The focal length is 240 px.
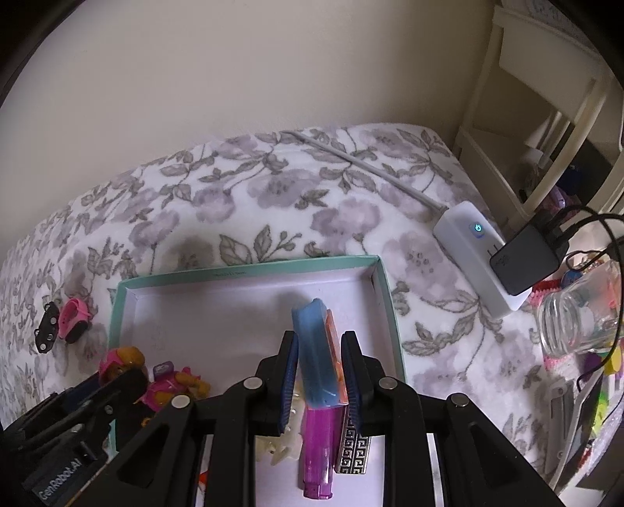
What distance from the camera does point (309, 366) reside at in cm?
12.7

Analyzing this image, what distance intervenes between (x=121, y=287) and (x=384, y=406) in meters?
0.223

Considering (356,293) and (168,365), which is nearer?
(168,365)

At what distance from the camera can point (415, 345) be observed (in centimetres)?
17.2

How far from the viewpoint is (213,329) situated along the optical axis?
0.577 feet

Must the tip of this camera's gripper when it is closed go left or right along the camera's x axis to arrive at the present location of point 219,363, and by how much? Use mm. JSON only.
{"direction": "left", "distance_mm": 75}

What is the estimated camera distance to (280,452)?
110mm

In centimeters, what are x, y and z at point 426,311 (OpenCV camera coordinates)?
(9.2, 3.0, 18.4)

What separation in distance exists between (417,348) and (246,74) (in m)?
0.371

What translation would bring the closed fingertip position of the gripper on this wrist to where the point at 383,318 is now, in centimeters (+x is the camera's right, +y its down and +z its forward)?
(4.9, -0.5, 4.0)

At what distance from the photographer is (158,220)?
9.01 inches

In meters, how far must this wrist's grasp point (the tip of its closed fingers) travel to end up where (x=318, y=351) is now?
0.008

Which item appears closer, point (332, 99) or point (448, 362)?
point (448, 362)

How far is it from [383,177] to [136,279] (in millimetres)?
271

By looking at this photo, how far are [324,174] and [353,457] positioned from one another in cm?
26.5

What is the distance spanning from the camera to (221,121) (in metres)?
0.277

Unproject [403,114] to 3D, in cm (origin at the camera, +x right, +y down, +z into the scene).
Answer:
(14.3, -26.1, 30.9)

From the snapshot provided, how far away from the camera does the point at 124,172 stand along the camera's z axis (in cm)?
28.2

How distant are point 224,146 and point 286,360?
30.8 centimetres

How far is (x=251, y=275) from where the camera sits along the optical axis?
180 millimetres

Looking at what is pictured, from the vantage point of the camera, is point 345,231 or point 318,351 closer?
point 318,351

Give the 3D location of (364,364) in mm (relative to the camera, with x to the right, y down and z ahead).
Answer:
(19, 36, 90)

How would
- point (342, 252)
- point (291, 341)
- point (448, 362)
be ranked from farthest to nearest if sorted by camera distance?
point (342, 252)
point (448, 362)
point (291, 341)

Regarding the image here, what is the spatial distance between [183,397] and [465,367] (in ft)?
0.648

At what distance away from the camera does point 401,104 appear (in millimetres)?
292

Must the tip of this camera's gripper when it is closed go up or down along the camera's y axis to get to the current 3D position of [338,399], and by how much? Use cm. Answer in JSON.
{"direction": "down", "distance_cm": 3.0}

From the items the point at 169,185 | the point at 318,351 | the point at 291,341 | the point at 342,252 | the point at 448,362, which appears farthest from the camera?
the point at 169,185
